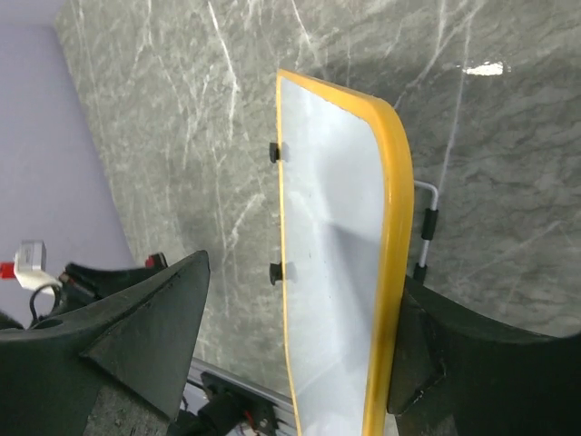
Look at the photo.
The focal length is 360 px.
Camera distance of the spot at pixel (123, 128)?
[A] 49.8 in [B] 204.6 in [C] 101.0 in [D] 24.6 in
D

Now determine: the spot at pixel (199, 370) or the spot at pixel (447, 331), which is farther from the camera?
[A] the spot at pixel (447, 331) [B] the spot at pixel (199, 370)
B

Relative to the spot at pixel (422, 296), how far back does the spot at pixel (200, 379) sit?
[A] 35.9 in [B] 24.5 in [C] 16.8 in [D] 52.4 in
B

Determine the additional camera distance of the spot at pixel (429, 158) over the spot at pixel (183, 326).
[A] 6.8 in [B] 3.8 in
A

